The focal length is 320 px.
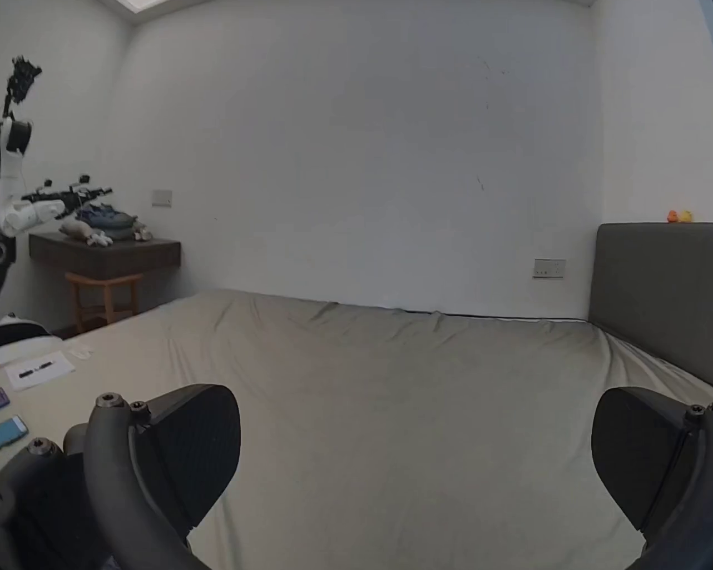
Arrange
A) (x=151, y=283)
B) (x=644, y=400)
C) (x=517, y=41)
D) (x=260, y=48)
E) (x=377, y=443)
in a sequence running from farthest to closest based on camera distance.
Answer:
(x=151, y=283) → (x=260, y=48) → (x=517, y=41) → (x=377, y=443) → (x=644, y=400)

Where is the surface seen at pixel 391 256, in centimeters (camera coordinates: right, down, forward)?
(16.5, -13.2, 148.4)

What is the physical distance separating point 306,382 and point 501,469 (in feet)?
1.717

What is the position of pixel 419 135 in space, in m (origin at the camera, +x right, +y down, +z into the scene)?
(0.280, -0.701, 1.354)

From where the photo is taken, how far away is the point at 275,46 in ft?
4.574

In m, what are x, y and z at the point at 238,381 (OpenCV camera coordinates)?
(-0.315, 0.259, 0.792)

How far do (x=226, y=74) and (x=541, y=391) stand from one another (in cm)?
209.2

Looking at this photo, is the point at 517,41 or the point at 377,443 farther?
the point at 517,41

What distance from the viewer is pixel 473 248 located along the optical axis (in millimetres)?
1407

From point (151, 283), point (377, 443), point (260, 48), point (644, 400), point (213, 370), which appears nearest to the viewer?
point (644, 400)

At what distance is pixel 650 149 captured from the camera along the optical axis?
816 mm

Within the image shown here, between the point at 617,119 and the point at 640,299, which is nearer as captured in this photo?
the point at 640,299

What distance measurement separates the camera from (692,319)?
59.5 cm

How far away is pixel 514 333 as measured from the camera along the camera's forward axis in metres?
1.199

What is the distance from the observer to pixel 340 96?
4.547 feet

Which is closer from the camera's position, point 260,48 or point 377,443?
point 377,443

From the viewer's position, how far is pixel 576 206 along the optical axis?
1267mm

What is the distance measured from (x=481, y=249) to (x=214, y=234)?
139.9 centimetres

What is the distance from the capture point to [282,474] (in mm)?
496

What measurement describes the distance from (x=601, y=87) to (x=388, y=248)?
1.478 m

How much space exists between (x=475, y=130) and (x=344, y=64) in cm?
76.0

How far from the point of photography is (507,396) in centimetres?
73.5

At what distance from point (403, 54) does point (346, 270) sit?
113.4 cm
